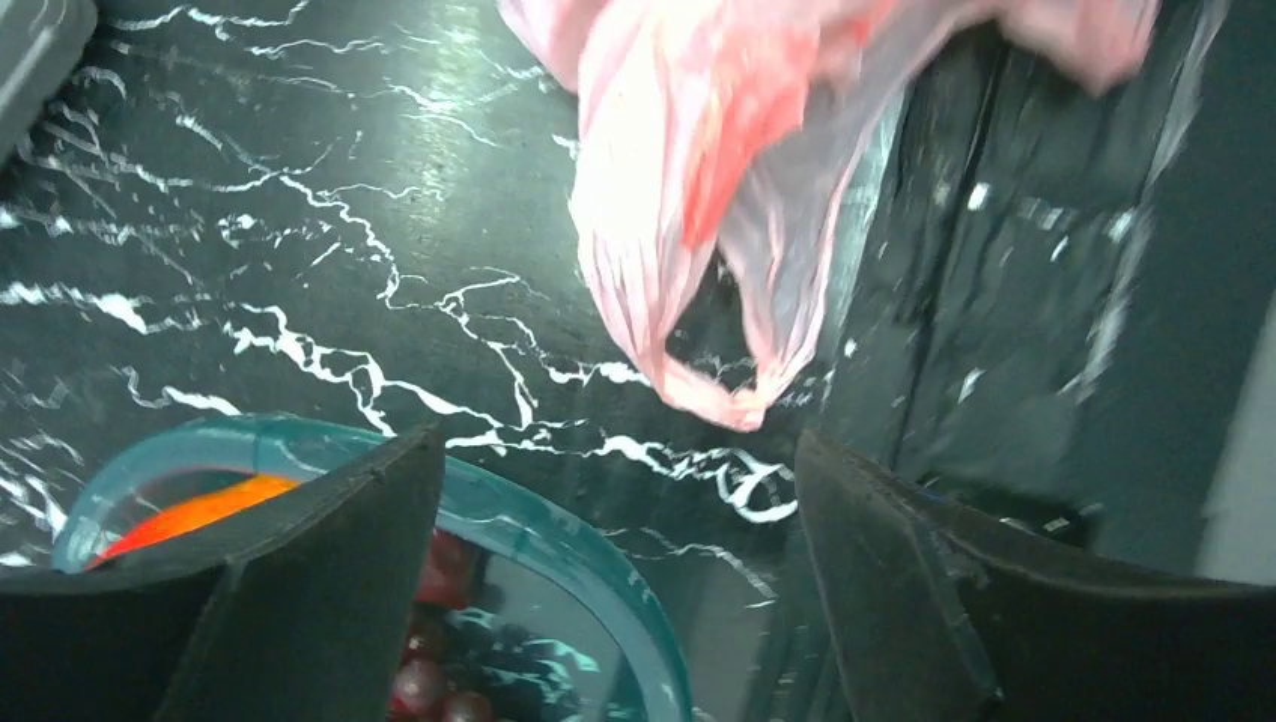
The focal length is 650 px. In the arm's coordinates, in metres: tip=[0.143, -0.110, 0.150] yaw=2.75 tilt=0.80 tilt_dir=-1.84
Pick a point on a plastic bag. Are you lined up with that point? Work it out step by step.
Plastic bag: at (738, 89)
Spot straight below the gripper: (660, 382)
Gap right in the image ≈ 0.028 m
Gap up in the image ≈ 0.095 m
Image right, in the arm's axes = (cos(yaw), sin(yaw)) = (cos(2.75), sin(2.75)) = (-0.924, 0.382)
Image up, in the arm's axes = (-sin(yaw), cos(yaw)) = (-0.382, -0.924)
Move = gap right × image right + gap up × image up = 0.028 × (-0.924, 0.382) + 0.095 × (-0.382, -0.924) = (-0.062, -0.077) m
Goal = tip + move = (0.143, -0.110) + (-0.062, -0.077) = (0.081, -0.187) m
Distance to move = √((-0.062)² + (-0.077)²) = 0.099 m
Lined up (within 0.02 m)? 0.099 ≥ 0.02, so no
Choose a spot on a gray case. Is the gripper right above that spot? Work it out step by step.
Gray case: at (38, 60)
Spot straight below the gripper: (660, 382)
Gap right in the image ≈ -0.284 m
Gap up in the image ≈ 0.145 m
Image right, in the arm's axes = (cos(yaw), sin(yaw)) = (cos(2.75), sin(2.75)) = (-0.924, 0.382)
Image up, in the arm's axes = (-sin(yaw), cos(yaw)) = (-0.382, -0.924)
Move = gap right × image right + gap up × image up = -0.284 × (-0.924, 0.382) + 0.145 × (-0.382, -0.924) = (0.207, -0.242) m
Goal = tip + move = (0.143, -0.110) + (0.207, -0.242) = (0.350, -0.352) m
Distance to move = √(0.207² + (-0.242)²) = 0.318 m
Lined up (within 0.02 m)? 0.318 ≥ 0.02, so no
